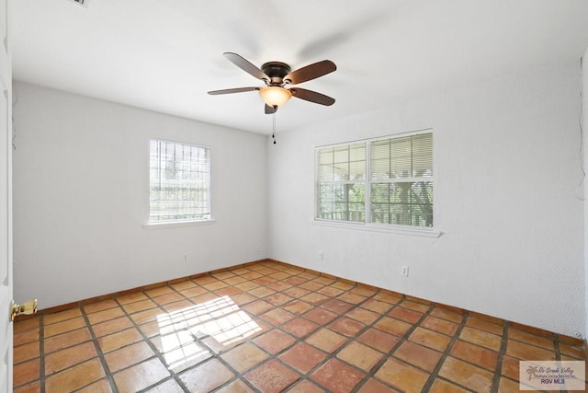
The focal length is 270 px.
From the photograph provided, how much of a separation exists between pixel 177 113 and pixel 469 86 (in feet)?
11.9

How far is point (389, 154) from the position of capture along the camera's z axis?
3.63m

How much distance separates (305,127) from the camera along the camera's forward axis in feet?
14.9

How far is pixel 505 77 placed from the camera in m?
2.65

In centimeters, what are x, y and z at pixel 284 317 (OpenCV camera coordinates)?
(-10, 128, 288)

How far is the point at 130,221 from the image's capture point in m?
3.52

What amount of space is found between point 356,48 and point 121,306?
3610 millimetres

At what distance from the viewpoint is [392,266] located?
3512 millimetres

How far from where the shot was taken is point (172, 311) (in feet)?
9.88

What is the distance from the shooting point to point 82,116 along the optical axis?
3.15 metres

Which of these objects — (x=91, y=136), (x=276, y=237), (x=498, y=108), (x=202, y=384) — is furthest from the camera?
(x=276, y=237)

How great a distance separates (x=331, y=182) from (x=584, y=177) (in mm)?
2749

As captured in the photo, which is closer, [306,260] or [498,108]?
[498,108]

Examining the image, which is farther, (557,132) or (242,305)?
(242,305)

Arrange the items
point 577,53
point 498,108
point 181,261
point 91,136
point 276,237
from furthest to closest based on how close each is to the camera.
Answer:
point 276,237, point 181,261, point 91,136, point 498,108, point 577,53

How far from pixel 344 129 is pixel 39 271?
4069 mm

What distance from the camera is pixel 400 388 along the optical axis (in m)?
1.84

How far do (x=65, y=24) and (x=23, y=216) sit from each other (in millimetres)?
2077

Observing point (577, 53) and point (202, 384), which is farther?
point (577, 53)

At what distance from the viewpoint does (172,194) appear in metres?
3.99

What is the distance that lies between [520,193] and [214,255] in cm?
405

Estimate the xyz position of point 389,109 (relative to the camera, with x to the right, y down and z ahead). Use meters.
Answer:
(1.24, -1.14, 3.54)

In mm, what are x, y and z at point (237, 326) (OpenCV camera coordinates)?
(-562, 1288, 2689)
